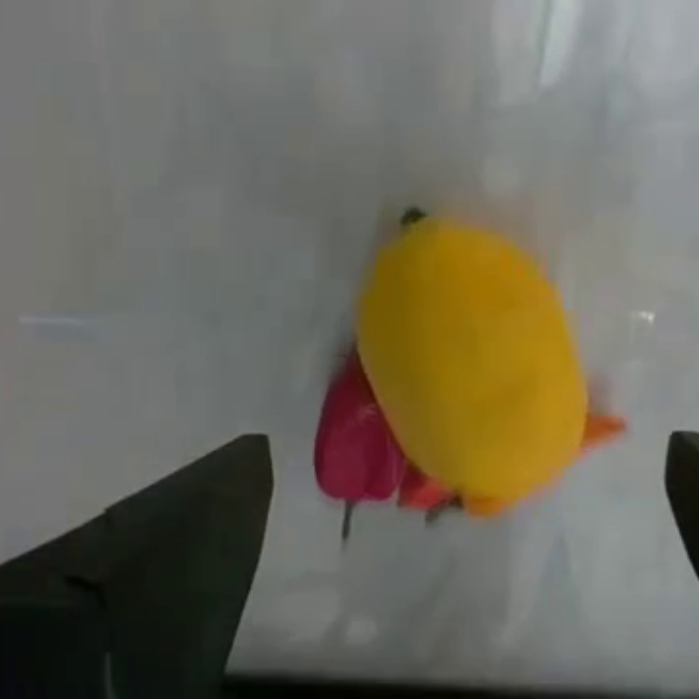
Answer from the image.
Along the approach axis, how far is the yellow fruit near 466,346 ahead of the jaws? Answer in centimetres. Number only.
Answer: 1.3
